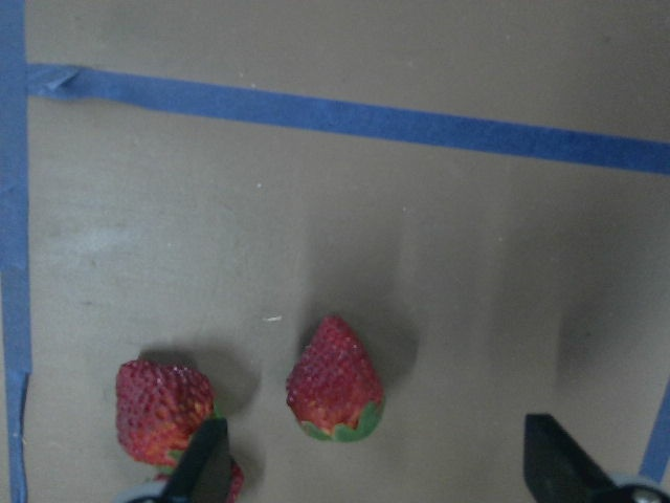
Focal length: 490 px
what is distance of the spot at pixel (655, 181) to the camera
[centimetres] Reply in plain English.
From the viewpoint of this photo, the spot at pixel (655, 181) is 15.7 cm away.

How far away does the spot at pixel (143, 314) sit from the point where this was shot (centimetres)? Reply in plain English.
The distance from the camera to the spot at pixel (143, 314) is 17.1 cm.

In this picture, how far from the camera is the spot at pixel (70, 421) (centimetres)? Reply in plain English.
Along the camera's viewing axis, the spot at pixel (70, 421) is 18.2 cm out.

